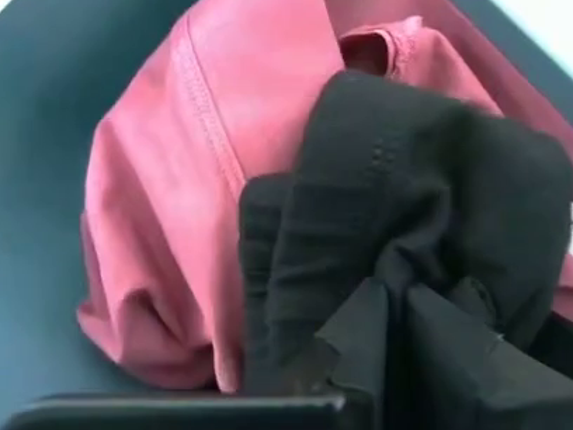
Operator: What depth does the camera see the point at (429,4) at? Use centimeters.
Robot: 16.9
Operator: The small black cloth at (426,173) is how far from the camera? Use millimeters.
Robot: 114
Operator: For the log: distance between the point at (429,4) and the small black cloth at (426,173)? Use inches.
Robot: 3.6
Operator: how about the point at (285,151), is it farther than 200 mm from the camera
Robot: No.
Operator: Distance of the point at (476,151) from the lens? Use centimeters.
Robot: 11.7
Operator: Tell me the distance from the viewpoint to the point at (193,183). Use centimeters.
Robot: 14.3
